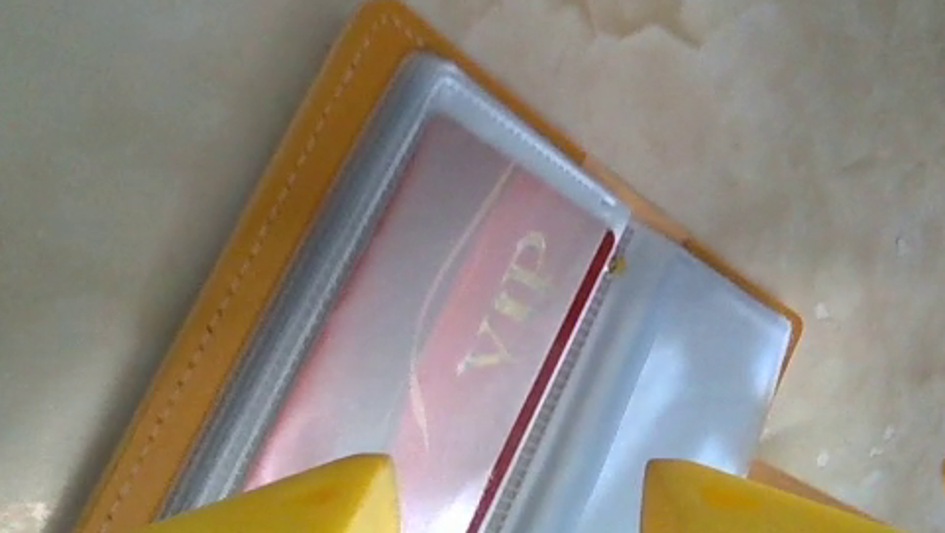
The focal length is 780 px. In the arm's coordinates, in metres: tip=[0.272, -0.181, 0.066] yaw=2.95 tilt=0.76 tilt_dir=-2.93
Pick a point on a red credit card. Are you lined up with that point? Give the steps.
Red credit card: pixel (433, 362)
Spot straight below the gripper: (346, 386)
Gap right in the picture ≈ 0.016 m
Gap up in the picture ≈ 0.000 m
Picture right, in the arm's axes = (cos(yaw), sin(yaw)) = (cos(2.95), sin(2.95)) = (-0.982, 0.190)
Picture up, in the arm's axes = (-sin(yaw), cos(yaw)) = (-0.190, -0.982)
Move = gap right · picture right + gap up · picture up = 0.016 · (-0.982, 0.190) + 0.000 · (-0.190, -0.982) = (-0.016, 0.003) m
Goal = tip + move = (0.272, -0.181) + (-0.016, 0.003) = (0.256, -0.178) m
Distance to move = √((-0.016)² + 0.003²) = 0.016 m
Lined up (within 0.02 m)? 0.016 < 0.02, so yes
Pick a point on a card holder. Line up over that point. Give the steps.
Card holder: pixel (441, 294)
Spot straight below the gripper: (346, 386)
Gap right in the picture ≈ 0.018 m
Gap up in the picture ≈ 0.013 m
Picture right, in the arm's axes = (cos(yaw), sin(yaw)) = (cos(2.95), sin(2.95)) = (-0.982, 0.190)
Picture up, in the arm's axes = (-sin(yaw), cos(yaw)) = (-0.190, -0.982)
Move = gap right · picture right + gap up · picture up = 0.018 · (-0.982, 0.190) + 0.013 · (-0.190, -0.982) = (-0.020, -0.009) m
Goal = tip + move = (0.272, -0.181) + (-0.020, -0.009) = (0.252, -0.190) m
Distance to move = √((-0.020)² + (-0.009)²) = 0.022 m
Lined up before moving (within 0.02 m)? 0.022 ≥ 0.02, so no
